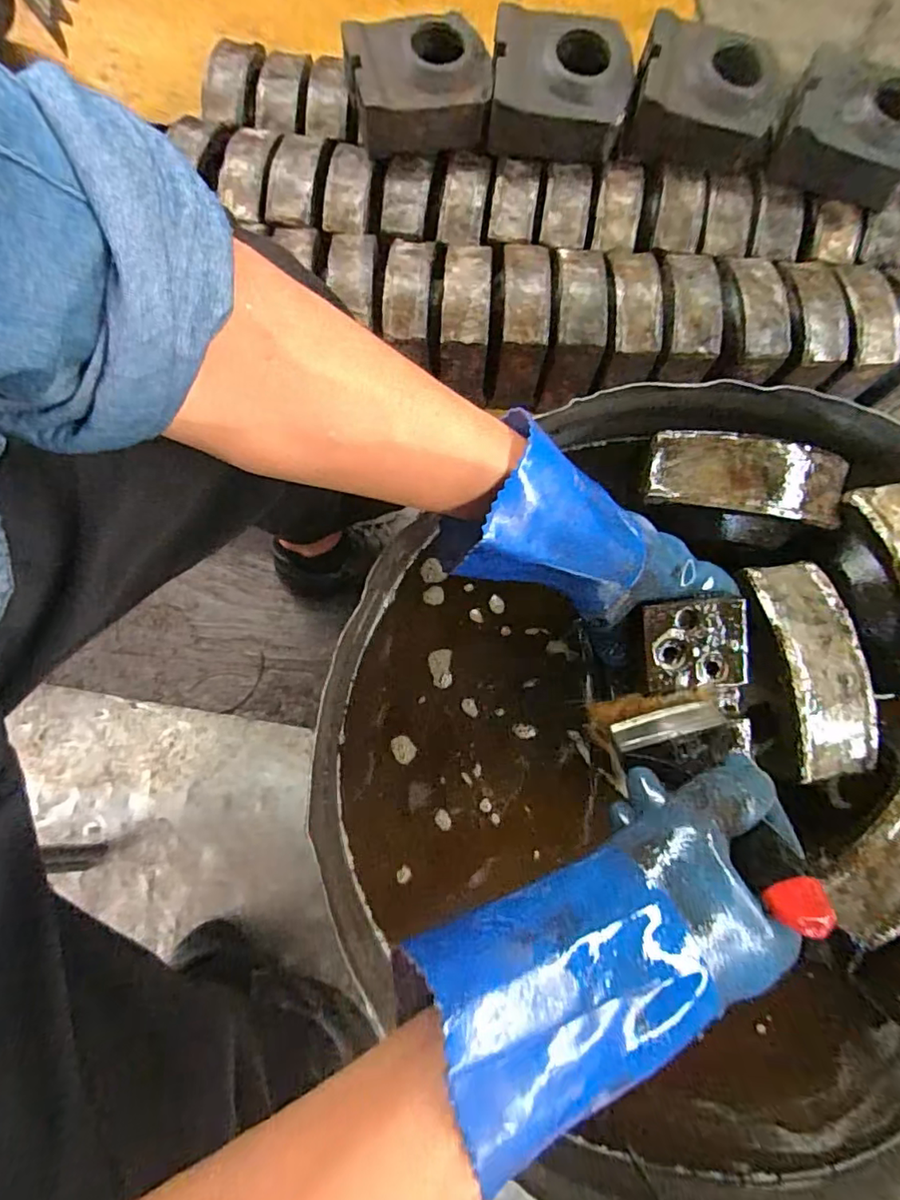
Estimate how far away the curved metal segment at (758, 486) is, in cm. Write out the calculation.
Edges: (649, 461), (843, 491)
Real size ~ 15.0 cm
Apparent size = sqrt((843 - 649)**2 + (491 - 461)**2) = 196 px
Focal length ~ 570 px
Distance = focal length * real size / apparent size = 570 * 15.0 / 196 = 43.6 cm
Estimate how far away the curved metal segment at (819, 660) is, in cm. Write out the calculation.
Edges: (791, 564), (846, 775)
Real size ~ 15.9 cm
Apparent size = sqrt((846 - 791)**2 + (775 - 564)**2) = 218 px
Distance = focal length * real size / apparent size = 570 * 15.9 / 218 = 41.6 cm
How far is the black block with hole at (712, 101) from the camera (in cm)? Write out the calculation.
Edges: (728, 31), (685, 169)
Real size ~ 19.8 cm
Apparent size = sqrt((728 - 685)**2 + (169 - 31)**2) = 145 px
Distance = focal length * real size / apparent size = 570 * 19.8 / 145 = 77.8 cm
